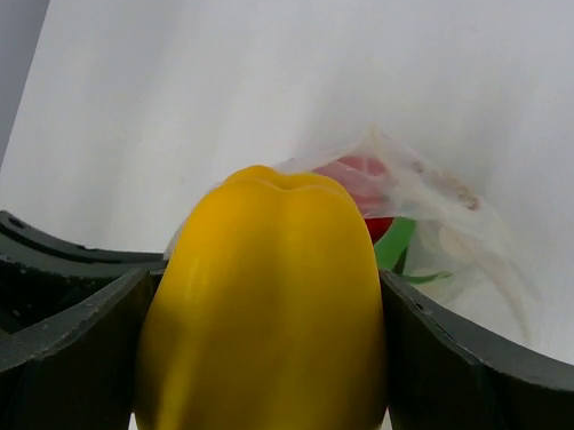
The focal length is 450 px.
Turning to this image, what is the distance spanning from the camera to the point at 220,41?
0.459 metres

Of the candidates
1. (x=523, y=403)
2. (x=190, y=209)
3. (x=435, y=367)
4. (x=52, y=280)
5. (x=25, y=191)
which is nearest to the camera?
(x=523, y=403)

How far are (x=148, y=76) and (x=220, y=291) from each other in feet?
1.508

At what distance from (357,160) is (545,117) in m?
0.135

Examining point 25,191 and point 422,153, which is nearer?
point 422,153

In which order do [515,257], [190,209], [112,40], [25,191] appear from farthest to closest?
[25,191] → [112,40] → [190,209] → [515,257]

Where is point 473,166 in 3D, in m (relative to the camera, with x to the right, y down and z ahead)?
(0.135, -0.035, 0.327)

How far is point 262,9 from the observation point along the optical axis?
1.438ft

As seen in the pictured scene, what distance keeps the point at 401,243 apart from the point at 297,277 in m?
0.244

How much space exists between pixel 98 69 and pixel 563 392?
0.600 metres

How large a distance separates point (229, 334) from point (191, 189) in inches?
14.32

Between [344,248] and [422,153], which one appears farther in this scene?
[422,153]

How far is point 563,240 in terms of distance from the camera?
295 millimetres

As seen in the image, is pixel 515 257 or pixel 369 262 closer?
pixel 369 262

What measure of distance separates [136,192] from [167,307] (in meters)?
0.407

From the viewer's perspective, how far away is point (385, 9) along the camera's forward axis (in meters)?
0.375

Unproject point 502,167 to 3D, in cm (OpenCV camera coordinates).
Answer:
(15.1, -3.3, 31.8)

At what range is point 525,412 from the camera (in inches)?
2.45

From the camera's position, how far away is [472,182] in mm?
326

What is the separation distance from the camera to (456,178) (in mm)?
332

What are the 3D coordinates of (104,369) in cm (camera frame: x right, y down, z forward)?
(-4.2, 3.6, 10.1)

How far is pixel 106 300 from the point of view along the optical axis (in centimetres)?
10.9

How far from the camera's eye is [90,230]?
0.521 meters
